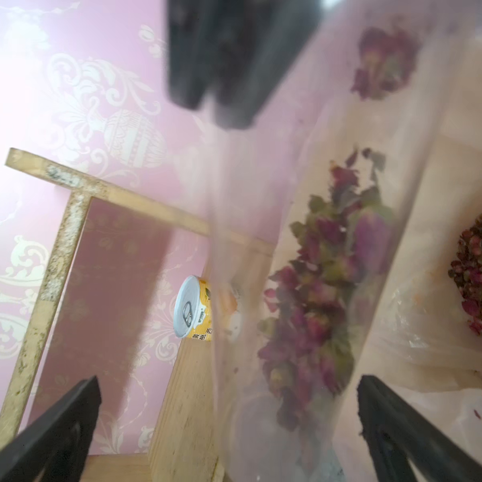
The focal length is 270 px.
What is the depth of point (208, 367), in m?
0.376
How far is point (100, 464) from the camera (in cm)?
42.5
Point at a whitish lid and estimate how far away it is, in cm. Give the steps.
Location: (186, 303)
Opposite edges: (185, 335), (187, 278)
Size in the image = √((187 − 185)² + (335 − 278)²) = 57 px
Physical size ≈ 7.1 cm
Depth = focal length × physical size ÷ size in the image = 270 × 7.1 ÷ 57 = 33.6 cm
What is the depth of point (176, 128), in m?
0.462
